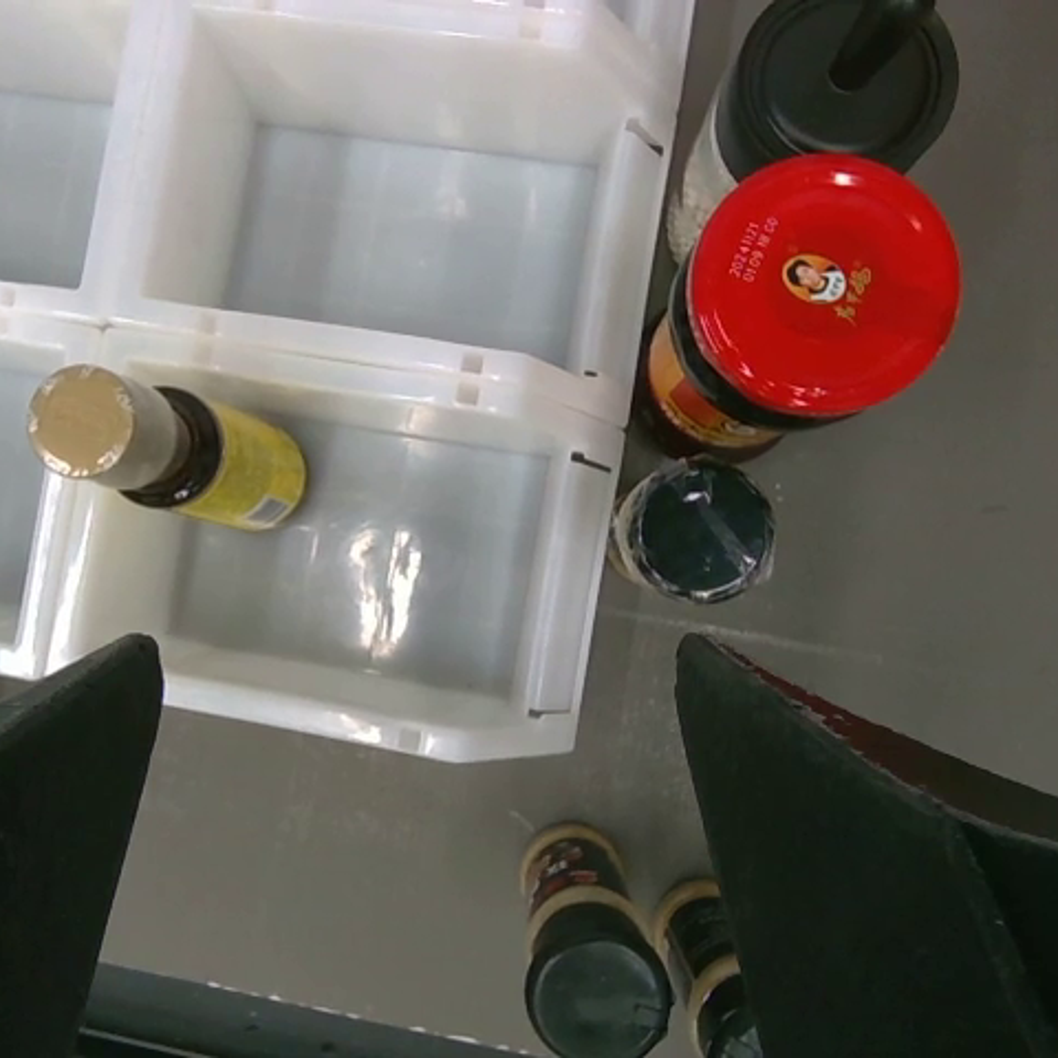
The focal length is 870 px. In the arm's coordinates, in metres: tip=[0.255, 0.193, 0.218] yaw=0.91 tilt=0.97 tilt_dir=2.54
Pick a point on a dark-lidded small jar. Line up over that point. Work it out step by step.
Dark-lidded small jar: pixel (598, 981)
Where the gripper would land: (471, 633)
Error right in the picture: about 0.040 m
Error up in the picture: about -0.094 m
Picture right, in the arm's axes = (cos(yaw), sin(yaw)) = (cos(0.91), sin(0.91)) = (0.614, 0.790)
Picture up, in the arm's axes = (-sin(yaw), cos(yaw)) = (-0.790, 0.614)
Move = error right * picture right + error up * picture up = 0.040 * (0.614, 0.790) + (-0.094) * (-0.790, 0.614) = (0.099, -0.026) m
Target = tip + move = (0.255, 0.193) + (0.099, -0.026) = (0.354, 0.167) m
Length of the move = sqrt(0.099^2 + (-0.026)^2) = 0.102 m
Lined up before the move (within 0.02 m)? 0.102 >= 0.02, so no
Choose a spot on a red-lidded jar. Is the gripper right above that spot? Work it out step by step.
Red-lidded jar: pixel (818, 287)
Where the gripper would land: (471, 633)
Error right in the picture: about 0.094 m
Error up in the picture: about 0.088 m
Picture right, in the arm's axes = (cos(yaw), sin(yaw)) = (cos(0.91), sin(0.91)) = (0.614, 0.790)
Picture up, in the arm's axes = (-sin(yaw), cos(yaw)) = (-0.790, 0.614)
Move = error right * picture right + error up * picture up = 0.094 * (0.614, 0.790) + 0.088 * (-0.790, 0.614) = (-0.012, 0.128) m
Target = tip + move = (0.255, 0.193) + (-0.012, 0.128) = (0.243, 0.321) m
Length of the move = sqrt((-0.012)^2 + 0.128^2) = 0.129 m
Lined up (within 0.02 m)? 0.129 >= 0.02, so no
